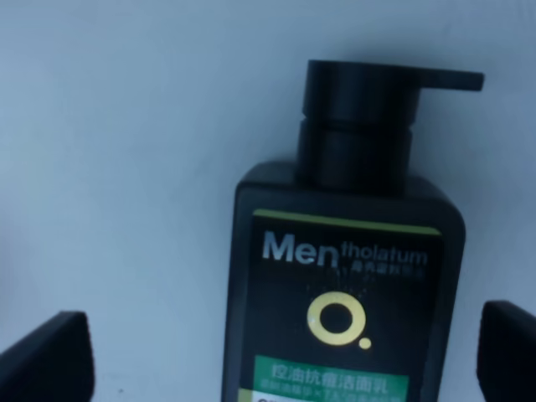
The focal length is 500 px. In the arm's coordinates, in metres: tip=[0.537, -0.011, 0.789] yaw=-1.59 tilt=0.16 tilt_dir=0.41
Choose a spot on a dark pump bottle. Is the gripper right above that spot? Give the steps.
Dark pump bottle: pixel (347, 250)
Where the gripper would land: (290, 283)
Gap right in the picture ≈ 0.017 m
Gap up in the picture ≈ 0.010 m
Picture right, in the arm's axes = (cos(yaw), sin(yaw)) = (cos(-1.59), sin(-1.59)) = (-0.019, -1.000)
Picture up, in the arm's axes = (-sin(yaw), cos(yaw)) = (1.000, -0.019)
Move = gap right · picture right + gap up · picture up = 0.017 · (-0.019, -1.000) + 0.010 · (1.000, -0.019) = (0.010, -0.017) m
Goal = tip + move = (0.537, -0.011) + (0.010, -0.017) = (0.547, -0.028) m
Distance to move = √(0.010² + (-0.017)²) = 0.01972 m
Lined up (within 0.02 m)? 0.01972 < 0.02, so yes
